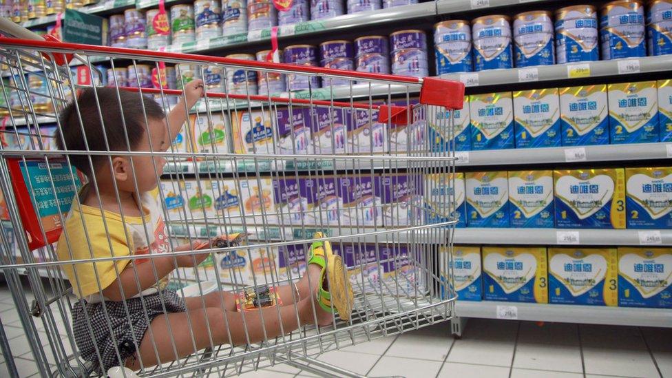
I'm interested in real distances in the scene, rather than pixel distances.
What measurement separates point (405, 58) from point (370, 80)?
1.15 meters

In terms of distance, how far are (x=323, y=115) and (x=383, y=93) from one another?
0.29m

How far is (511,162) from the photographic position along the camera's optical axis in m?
1.83

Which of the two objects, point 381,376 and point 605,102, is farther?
point 605,102

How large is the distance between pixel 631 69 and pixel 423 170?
3.09 ft

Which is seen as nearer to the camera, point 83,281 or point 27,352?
point 83,281

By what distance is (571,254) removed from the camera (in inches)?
72.9

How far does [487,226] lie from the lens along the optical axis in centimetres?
194

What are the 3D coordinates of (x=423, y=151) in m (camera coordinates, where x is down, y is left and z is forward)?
(-0.10, -0.24, 1.29)

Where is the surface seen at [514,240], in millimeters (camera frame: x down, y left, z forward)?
(204, -706, 1828)

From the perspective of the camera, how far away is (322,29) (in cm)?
206

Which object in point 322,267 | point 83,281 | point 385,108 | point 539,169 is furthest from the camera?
point 539,169

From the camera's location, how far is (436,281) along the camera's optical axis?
121 centimetres

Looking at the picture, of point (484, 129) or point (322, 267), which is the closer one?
point (322, 267)

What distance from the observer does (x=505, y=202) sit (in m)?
1.90

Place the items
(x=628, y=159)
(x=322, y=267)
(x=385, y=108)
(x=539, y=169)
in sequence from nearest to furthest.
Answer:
(x=322, y=267), (x=385, y=108), (x=628, y=159), (x=539, y=169)

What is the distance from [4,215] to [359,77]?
2.02m

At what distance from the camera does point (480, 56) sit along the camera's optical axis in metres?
1.88

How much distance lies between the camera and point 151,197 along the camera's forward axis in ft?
3.76

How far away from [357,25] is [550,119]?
89 cm

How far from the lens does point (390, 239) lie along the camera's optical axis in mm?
1852

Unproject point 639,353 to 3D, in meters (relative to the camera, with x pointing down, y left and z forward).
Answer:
(0.62, -1.14, 1.73)

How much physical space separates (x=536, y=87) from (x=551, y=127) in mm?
292
